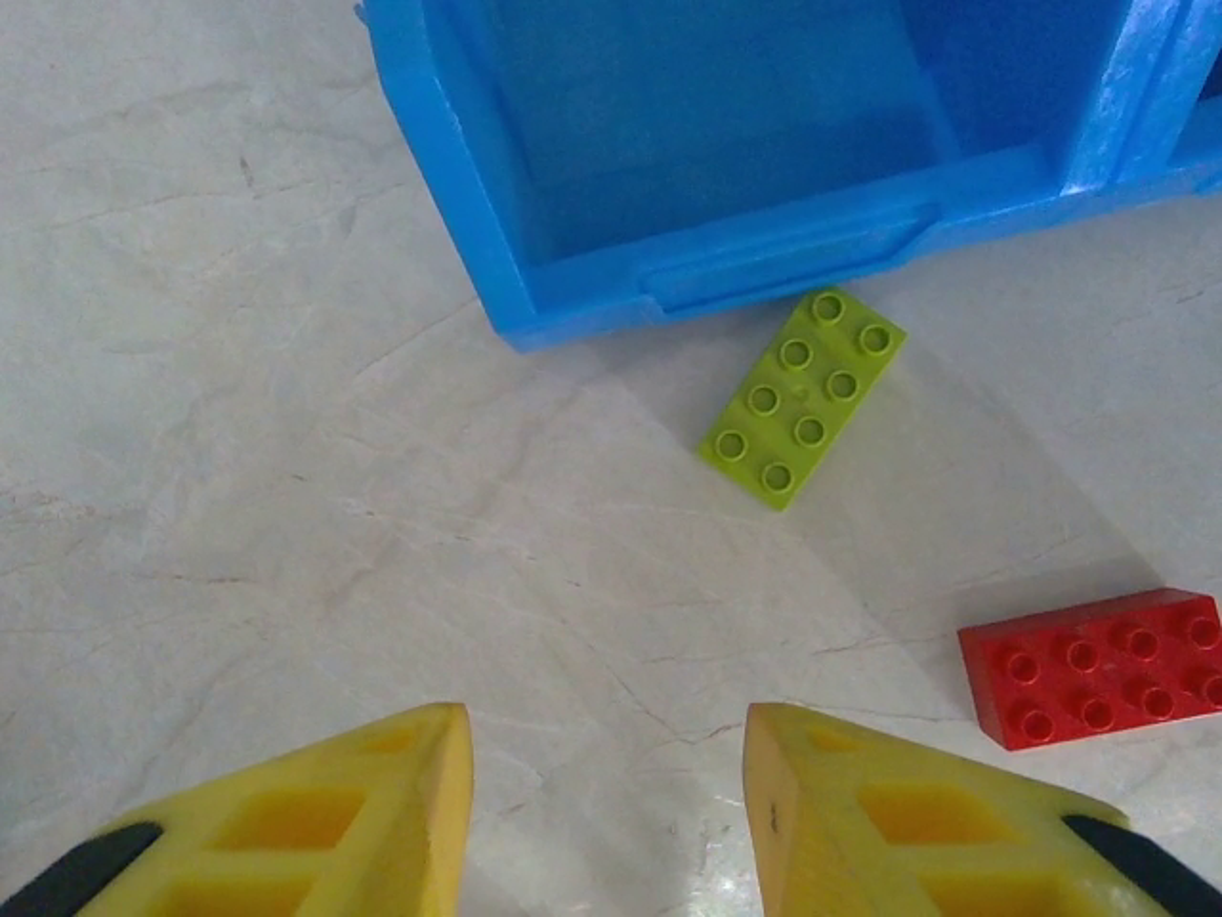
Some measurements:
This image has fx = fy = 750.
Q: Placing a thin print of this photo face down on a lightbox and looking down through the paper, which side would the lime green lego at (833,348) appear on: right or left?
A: Left.
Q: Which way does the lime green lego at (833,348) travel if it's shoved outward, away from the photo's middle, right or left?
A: Right.
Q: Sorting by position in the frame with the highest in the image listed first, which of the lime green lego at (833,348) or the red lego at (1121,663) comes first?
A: The lime green lego.
